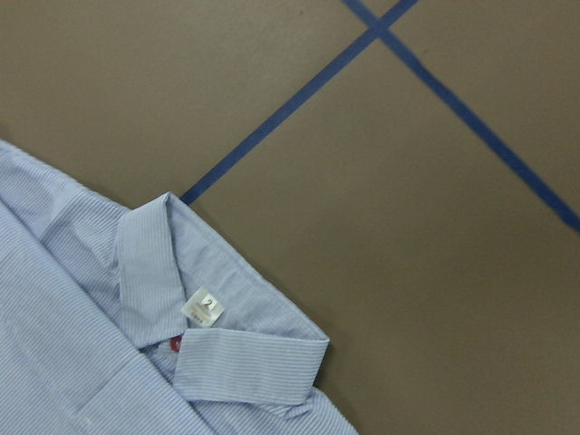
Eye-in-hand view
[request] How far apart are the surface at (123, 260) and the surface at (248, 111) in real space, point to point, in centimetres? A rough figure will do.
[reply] Approximately 15 cm.
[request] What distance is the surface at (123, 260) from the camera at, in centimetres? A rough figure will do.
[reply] Approximately 32 cm.
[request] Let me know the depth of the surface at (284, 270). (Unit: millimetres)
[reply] Approximately 310 mm.
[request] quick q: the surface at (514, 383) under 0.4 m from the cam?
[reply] Yes.
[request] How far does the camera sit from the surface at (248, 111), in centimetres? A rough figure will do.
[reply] Approximately 33 cm.
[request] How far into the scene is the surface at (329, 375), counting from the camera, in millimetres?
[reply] Approximately 297 mm.
